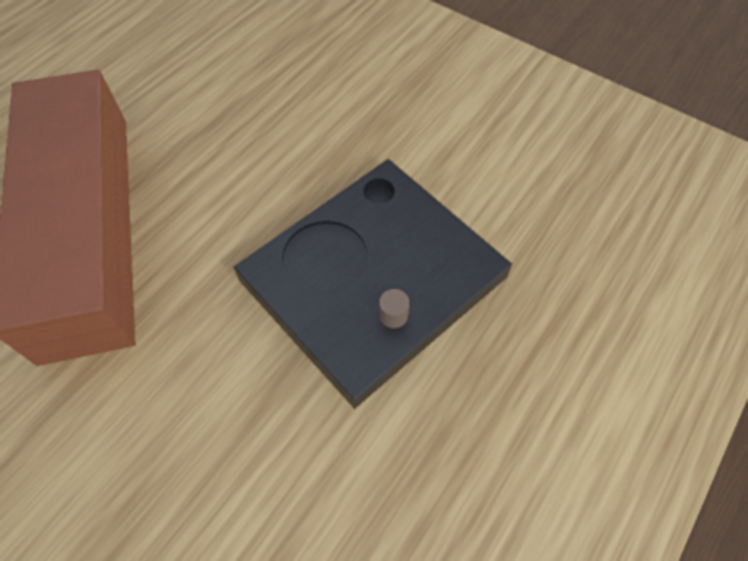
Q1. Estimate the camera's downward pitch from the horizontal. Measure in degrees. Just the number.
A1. 61

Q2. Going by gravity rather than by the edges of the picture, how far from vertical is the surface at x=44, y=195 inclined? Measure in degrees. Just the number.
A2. 90

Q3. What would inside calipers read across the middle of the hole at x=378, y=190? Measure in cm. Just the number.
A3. 1.9

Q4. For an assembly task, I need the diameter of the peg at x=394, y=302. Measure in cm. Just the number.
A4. 1.5

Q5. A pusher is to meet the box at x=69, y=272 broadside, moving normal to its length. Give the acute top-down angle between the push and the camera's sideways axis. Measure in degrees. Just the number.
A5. 13

